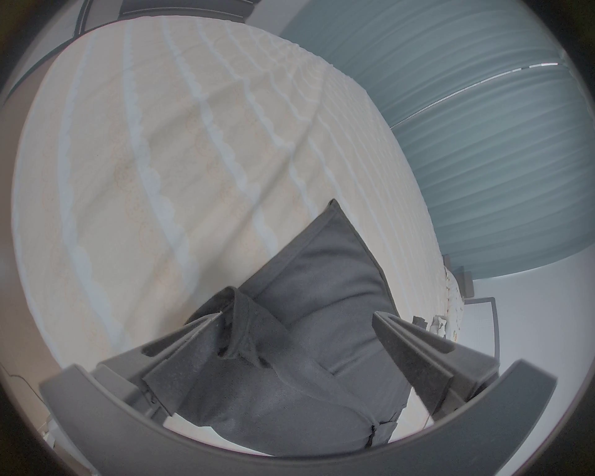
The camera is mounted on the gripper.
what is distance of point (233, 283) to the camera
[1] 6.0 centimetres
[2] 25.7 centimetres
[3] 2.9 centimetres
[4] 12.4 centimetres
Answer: [4]
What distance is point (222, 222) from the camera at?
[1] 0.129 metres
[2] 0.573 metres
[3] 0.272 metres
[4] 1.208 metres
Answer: [1]
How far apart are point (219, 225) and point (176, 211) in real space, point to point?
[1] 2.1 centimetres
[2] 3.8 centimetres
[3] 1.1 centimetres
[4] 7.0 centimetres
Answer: [2]
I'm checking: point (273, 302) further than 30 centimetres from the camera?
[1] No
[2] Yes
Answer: [1]
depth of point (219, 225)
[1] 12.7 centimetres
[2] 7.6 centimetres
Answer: [1]
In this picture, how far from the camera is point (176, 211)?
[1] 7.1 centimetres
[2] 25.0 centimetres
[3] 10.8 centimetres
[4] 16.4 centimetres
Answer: [3]
